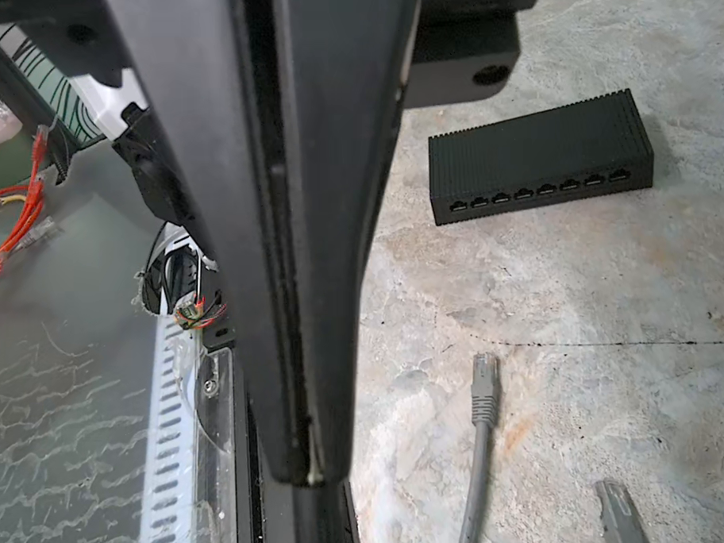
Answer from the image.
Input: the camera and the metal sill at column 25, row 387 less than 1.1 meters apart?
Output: Yes.
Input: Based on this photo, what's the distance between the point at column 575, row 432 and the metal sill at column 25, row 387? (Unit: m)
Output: Around 0.434 meters.
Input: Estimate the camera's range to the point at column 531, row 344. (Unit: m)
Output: Around 0.335 meters.
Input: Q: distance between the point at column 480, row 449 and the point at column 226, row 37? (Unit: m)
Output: Around 0.274 meters.
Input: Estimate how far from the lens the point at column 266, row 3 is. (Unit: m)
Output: Around 0.076 meters.
